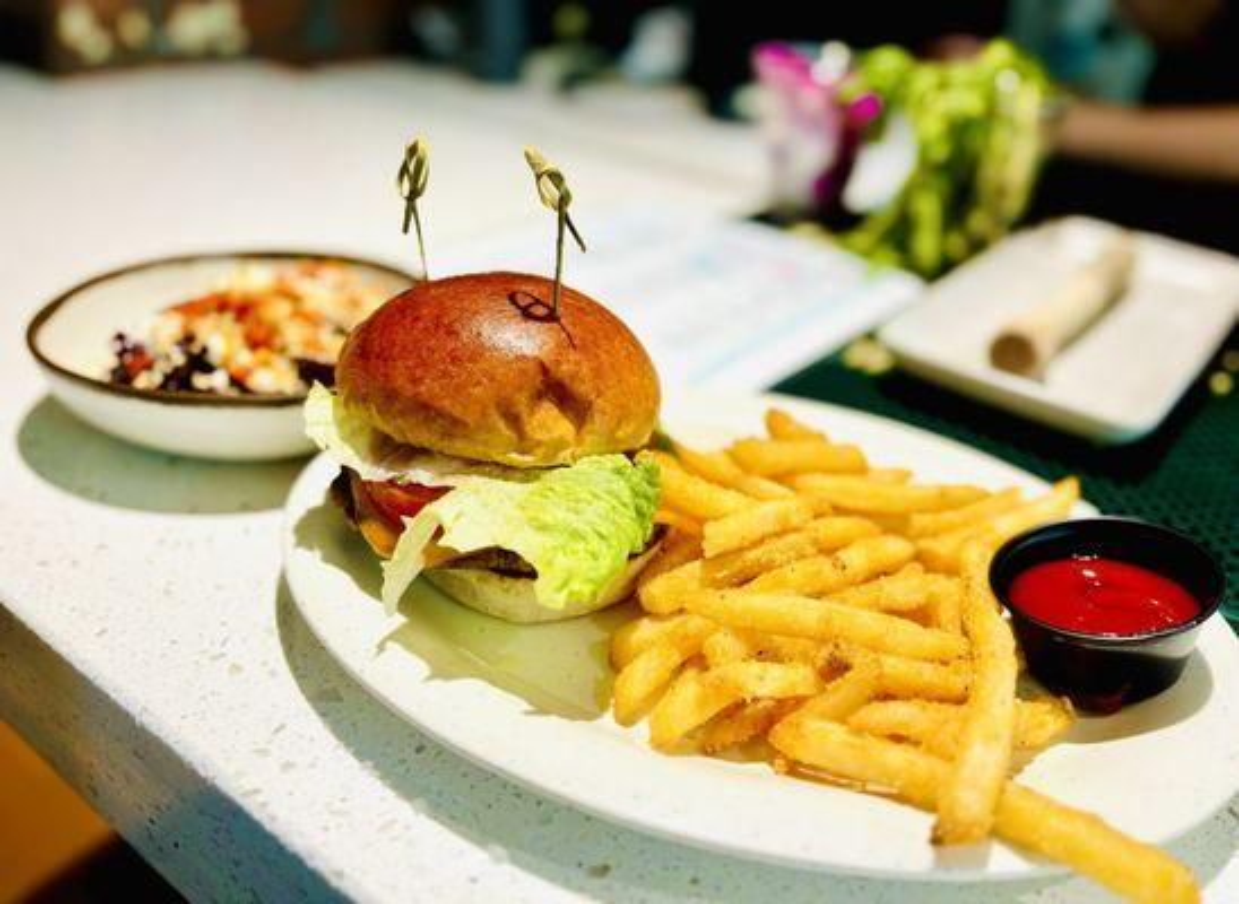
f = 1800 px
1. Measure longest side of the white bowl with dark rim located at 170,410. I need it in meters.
0.146
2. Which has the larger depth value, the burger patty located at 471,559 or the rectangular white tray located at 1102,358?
rectangular white tray
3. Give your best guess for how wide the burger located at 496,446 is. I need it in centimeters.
11.2
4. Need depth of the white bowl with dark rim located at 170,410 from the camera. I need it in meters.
0.666
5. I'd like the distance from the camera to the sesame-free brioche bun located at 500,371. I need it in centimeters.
59.3
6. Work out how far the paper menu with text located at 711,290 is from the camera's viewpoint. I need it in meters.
0.946
